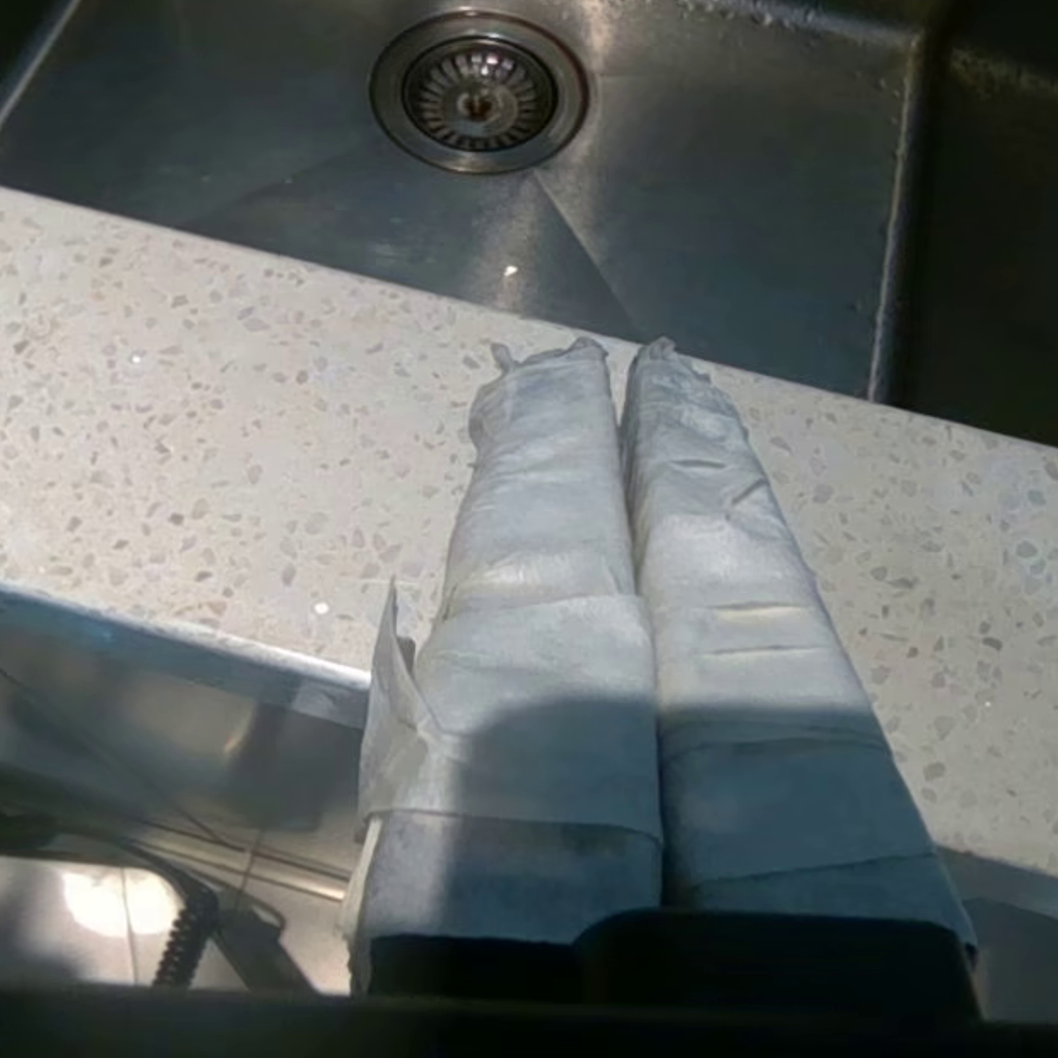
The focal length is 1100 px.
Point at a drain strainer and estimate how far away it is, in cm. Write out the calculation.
Location: (472, 81)
Endpoints: (371, 92), (583, 92)
Apparent size = 583 - 371 = 212 px
True size ≈ 11.8 cm
Distance from the camera = focal length × true size / apparent size = 1100 × 11.8 / 212 = 61.2 cm
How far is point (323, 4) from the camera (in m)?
0.635
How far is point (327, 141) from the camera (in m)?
0.591
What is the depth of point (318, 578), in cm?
23.8
